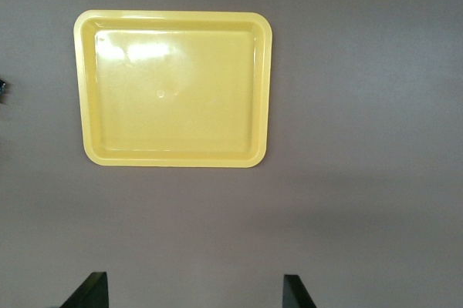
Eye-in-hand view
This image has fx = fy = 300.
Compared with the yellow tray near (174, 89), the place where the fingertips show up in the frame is lower.
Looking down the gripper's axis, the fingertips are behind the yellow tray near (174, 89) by 40.9 cm.
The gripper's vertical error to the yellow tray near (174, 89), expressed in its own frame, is 16.5 cm up.
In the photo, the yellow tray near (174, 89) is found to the left of the gripper.
